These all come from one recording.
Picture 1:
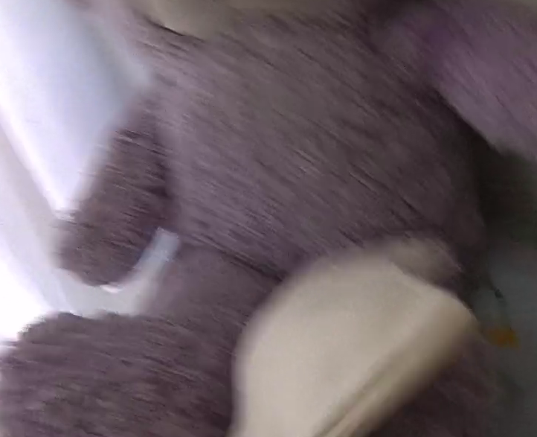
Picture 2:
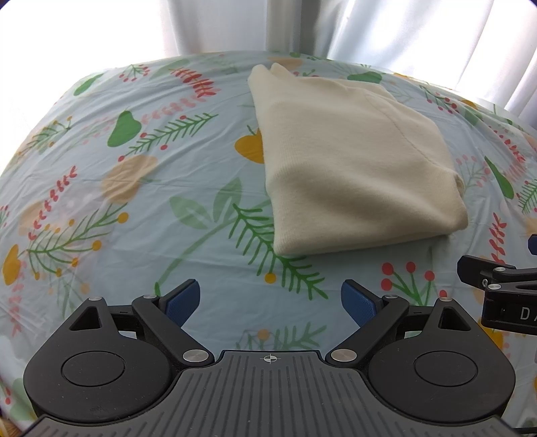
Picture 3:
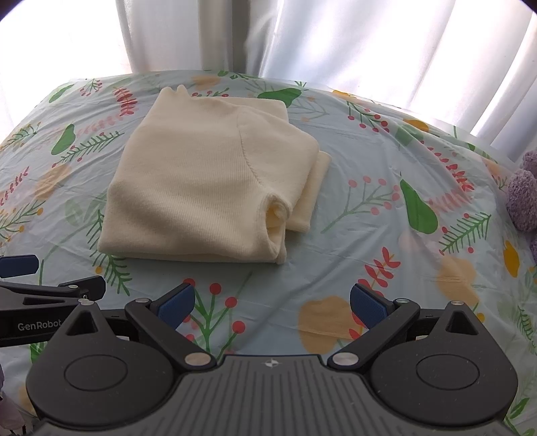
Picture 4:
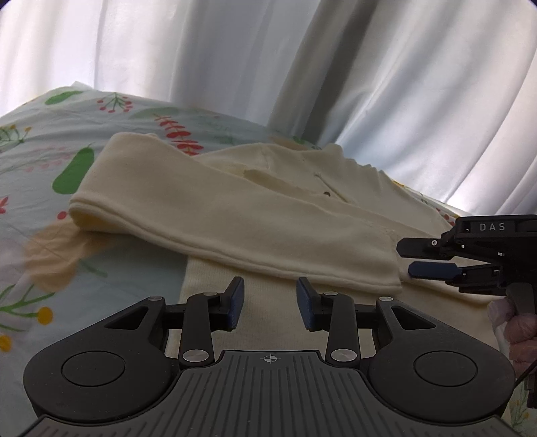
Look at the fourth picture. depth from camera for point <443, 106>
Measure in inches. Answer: Looks like 14.5 inches.
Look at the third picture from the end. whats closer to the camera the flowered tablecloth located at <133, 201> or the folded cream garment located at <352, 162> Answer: The folded cream garment is nearer the lens.
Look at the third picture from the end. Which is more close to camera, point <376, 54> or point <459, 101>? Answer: I'd say point <459, 101>.
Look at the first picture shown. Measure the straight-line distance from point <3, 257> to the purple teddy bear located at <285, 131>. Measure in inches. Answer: 11.6 inches
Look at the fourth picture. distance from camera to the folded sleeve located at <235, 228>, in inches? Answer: About 7.8 inches from the camera.
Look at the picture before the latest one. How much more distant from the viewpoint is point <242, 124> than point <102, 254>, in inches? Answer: by 2.0 inches
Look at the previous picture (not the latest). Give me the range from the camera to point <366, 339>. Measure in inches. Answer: Roughly 2.6 inches.
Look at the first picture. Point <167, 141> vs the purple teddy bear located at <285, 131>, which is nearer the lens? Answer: The purple teddy bear located at <285, 131>.
